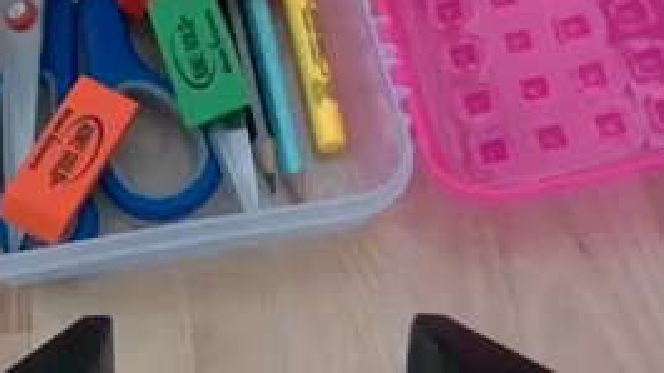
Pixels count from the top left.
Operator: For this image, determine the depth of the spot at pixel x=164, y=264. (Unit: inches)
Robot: 9.3 in
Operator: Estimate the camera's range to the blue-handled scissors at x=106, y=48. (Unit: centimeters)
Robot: 24.6 cm
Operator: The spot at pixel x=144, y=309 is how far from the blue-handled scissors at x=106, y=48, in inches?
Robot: 3.2 in
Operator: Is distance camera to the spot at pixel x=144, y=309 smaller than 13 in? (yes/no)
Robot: yes
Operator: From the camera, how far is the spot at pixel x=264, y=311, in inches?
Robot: 9.3 in
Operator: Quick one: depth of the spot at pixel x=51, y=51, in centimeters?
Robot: 24.4 cm
